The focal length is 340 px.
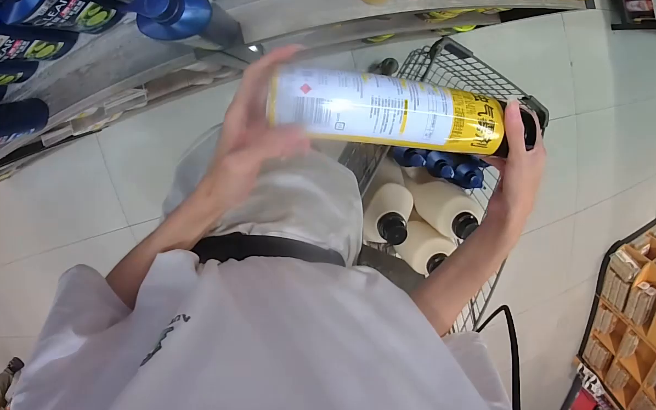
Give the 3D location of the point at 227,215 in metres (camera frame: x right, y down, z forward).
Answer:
(-0.121, 0.012, 0.397)

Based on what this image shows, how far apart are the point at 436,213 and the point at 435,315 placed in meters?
0.397

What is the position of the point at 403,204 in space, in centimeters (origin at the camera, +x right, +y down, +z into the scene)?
(16.9, -0.1, 74.3)

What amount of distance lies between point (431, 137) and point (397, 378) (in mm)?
212

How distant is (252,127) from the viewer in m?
0.293

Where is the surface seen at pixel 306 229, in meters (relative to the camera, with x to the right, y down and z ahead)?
(-0.026, 0.030, 0.407)

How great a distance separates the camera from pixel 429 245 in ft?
2.532

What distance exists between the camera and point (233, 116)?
11.21 inches

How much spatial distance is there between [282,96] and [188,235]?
0.173m

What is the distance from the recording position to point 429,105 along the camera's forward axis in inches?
11.22

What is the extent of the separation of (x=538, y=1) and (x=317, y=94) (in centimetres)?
56.7

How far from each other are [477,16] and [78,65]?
39.40 inches

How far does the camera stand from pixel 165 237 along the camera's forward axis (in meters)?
0.322

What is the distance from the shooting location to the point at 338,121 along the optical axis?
277mm

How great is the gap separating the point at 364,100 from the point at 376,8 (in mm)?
308

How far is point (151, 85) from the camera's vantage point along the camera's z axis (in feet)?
2.604

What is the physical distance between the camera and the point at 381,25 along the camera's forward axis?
2.730 feet

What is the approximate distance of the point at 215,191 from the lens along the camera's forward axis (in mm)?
302
